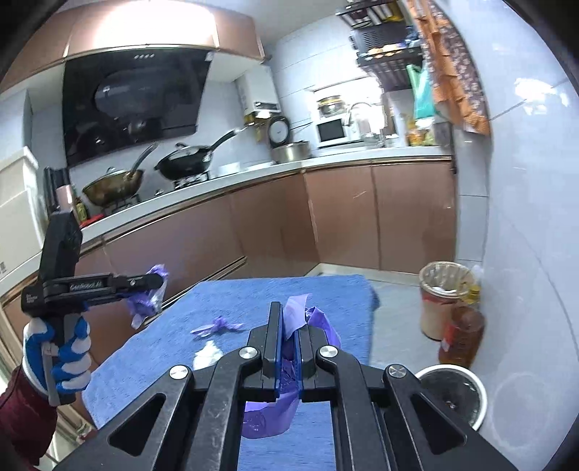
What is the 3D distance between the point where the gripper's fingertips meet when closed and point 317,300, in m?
0.42

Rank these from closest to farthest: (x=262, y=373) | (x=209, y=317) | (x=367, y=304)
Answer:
(x=262, y=373), (x=367, y=304), (x=209, y=317)

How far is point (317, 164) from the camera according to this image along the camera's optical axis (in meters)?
1.27

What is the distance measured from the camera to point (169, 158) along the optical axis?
93.5 centimetres

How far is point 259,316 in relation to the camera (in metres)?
0.52

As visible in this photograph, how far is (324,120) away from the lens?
1615mm

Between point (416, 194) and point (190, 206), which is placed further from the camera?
point (416, 194)

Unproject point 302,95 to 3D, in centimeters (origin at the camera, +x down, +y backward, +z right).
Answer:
(-139.8, -162.6, 15.1)

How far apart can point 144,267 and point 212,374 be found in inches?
31.02

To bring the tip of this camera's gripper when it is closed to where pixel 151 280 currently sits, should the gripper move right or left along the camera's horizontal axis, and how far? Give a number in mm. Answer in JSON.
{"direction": "left", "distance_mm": 149}

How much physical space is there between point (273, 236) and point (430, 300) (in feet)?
2.75

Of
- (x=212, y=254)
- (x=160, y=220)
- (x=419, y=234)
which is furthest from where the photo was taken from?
(x=419, y=234)

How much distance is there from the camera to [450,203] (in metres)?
0.87

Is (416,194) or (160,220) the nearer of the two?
(160,220)

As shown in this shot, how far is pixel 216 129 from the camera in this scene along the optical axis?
143.5 centimetres

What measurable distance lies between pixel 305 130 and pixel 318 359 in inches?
80.27

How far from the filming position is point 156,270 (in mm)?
235

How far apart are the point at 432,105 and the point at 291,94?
4.955 ft

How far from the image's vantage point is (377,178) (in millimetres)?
1079

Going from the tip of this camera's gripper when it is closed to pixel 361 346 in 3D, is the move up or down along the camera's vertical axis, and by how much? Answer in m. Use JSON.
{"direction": "down", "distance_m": 0.136}

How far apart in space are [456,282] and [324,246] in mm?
899

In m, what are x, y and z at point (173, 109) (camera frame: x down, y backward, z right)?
(-0.865, -1.012, -0.679)

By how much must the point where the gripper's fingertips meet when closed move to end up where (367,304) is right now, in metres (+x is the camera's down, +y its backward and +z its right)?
(0.083, -0.343, 0.184)

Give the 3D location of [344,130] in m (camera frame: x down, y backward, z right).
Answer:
(-0.961, -1.531, 0.464)

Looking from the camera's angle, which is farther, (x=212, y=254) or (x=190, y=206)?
(x=212, y=254)

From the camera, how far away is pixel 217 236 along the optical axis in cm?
92.8

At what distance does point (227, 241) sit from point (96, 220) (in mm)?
576
